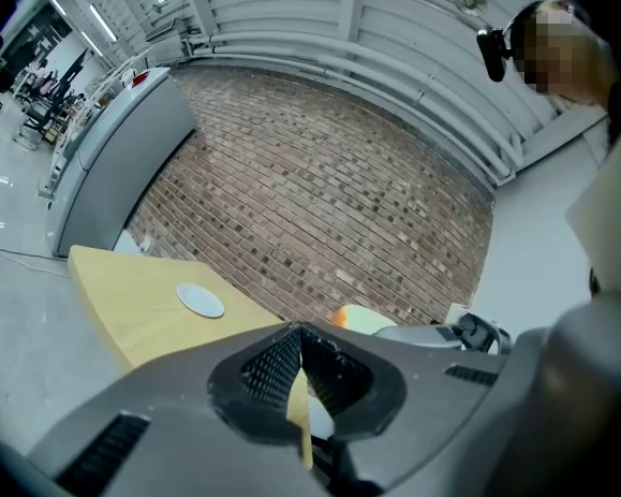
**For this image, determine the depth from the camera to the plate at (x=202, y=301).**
42.7 cm.

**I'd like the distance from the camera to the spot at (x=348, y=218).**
That's 99.5 cm.

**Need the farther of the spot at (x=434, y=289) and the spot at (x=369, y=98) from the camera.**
The spot at (x=369, y=98).

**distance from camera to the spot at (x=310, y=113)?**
110.9 cm from the camera.

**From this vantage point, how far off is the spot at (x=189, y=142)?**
Roughly 106.5 cm.

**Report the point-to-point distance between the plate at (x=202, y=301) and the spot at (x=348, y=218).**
The distance is about 87.6 cm.

